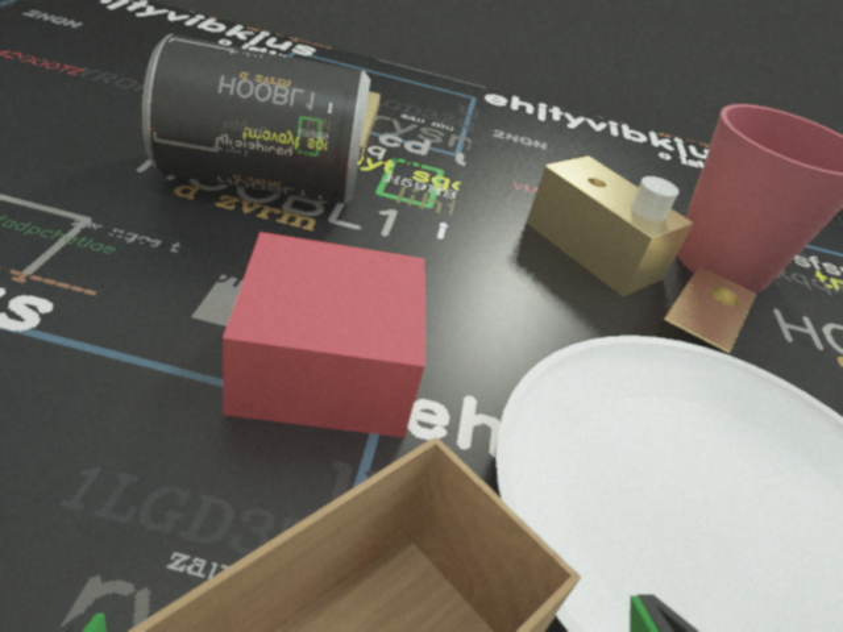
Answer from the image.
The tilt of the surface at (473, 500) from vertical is 0°.
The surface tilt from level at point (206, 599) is 89°.
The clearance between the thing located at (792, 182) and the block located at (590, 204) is 0.021 m.
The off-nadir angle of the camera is 51°.
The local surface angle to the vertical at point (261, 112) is 33°.
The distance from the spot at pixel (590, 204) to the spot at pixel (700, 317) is 0.086 m.
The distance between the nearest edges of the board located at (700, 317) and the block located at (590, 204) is 0.013 m.
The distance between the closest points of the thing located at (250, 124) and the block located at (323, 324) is 0.075 m.
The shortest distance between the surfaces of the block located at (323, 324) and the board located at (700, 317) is 0.132 m.
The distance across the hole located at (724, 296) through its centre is 0.017 m.
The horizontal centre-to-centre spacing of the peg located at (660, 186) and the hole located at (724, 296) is 0.058 m.
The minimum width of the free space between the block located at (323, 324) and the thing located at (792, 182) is 0.193 m.
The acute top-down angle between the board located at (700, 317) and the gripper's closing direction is 54°.
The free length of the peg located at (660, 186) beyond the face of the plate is 0.016 m.
